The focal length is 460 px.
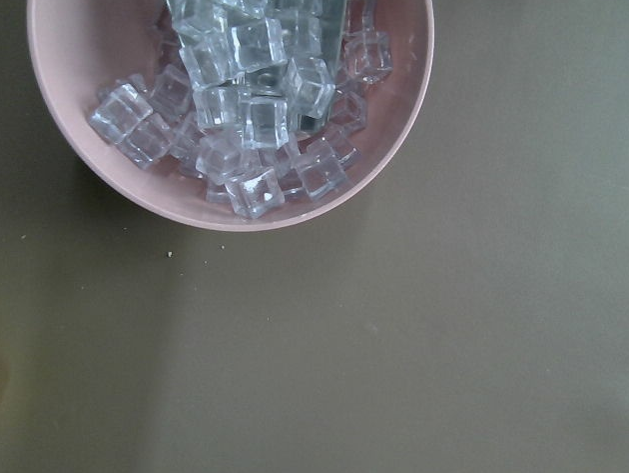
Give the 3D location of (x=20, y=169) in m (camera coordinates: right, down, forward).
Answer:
(-0.201, -0.046, 0.314)

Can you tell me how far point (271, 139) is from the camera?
0.789 feet

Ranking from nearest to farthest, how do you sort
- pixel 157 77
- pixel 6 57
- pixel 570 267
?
pixel 157 77 → pixel 6 57 → pixel 570 267

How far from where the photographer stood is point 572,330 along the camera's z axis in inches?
14.35

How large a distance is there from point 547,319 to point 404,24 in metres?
0.249

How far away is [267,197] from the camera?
10.15 inches

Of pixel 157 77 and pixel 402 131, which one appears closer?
pixel 402 131

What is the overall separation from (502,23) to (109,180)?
0.967 feet

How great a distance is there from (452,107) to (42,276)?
317 millimetres

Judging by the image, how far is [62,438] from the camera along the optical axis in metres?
0.332

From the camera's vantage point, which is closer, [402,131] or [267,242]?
[402,131]

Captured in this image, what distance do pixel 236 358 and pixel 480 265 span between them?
197 millimetres

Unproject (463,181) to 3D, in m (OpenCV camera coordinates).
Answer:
(0.112, -0.041, 0.346)

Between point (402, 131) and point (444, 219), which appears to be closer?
point (402, 131)

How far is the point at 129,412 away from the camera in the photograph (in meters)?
0.335

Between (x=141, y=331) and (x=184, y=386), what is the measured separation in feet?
0.167

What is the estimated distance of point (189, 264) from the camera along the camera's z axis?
0.331 m

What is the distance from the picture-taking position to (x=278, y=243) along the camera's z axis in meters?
0.336

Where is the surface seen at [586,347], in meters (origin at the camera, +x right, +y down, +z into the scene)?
(0.216, 0.088, 0.367)

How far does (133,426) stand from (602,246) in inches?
15.01

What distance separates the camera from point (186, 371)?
33.7cm

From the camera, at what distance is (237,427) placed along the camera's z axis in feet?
1.128

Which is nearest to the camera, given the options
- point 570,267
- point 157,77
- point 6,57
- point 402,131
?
point 402,131
